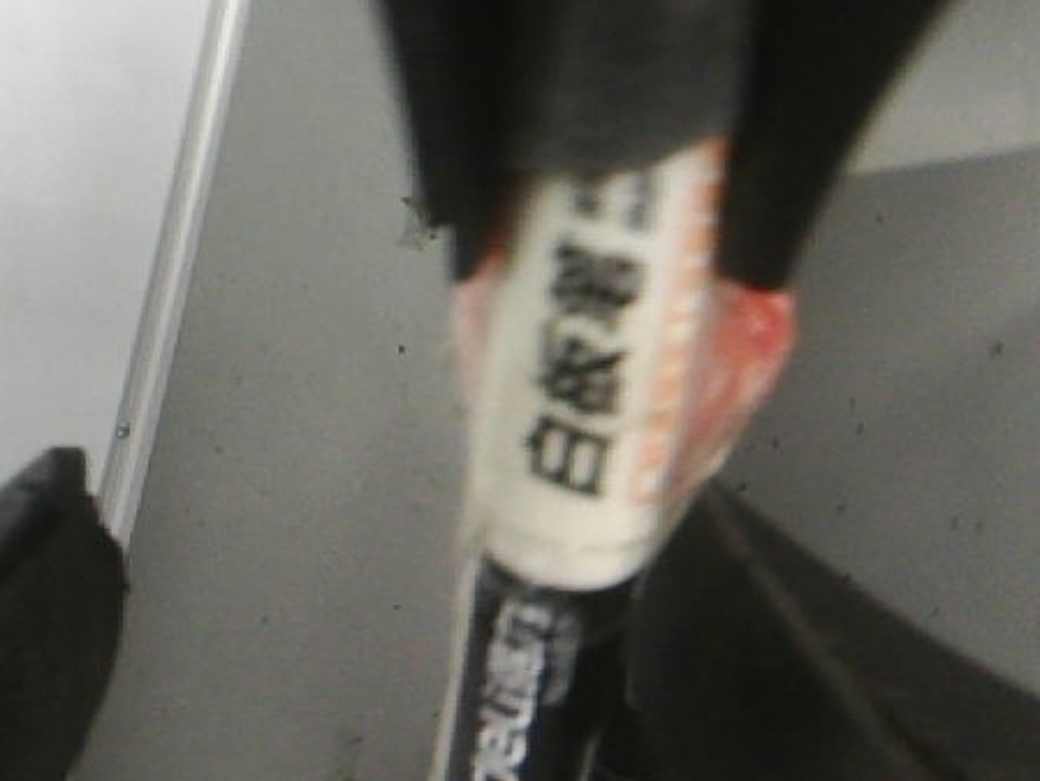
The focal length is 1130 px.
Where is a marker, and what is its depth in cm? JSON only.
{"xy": [598, 302], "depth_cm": 8.0}
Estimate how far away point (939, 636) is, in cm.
55.3
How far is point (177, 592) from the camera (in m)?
1.063
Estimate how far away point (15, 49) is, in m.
0.334
